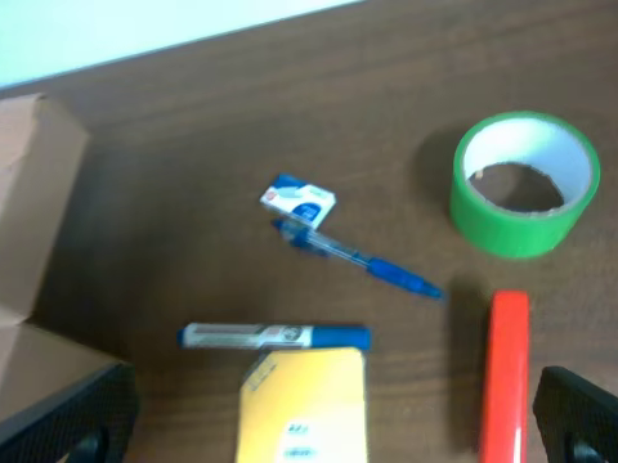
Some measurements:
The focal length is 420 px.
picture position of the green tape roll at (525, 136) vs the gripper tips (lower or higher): Higher
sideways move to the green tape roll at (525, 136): Right: 0.14 meters
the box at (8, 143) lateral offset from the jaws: Left: 0.23 meters
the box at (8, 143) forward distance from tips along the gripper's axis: 0.22 meters
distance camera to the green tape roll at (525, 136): 0.30 meters
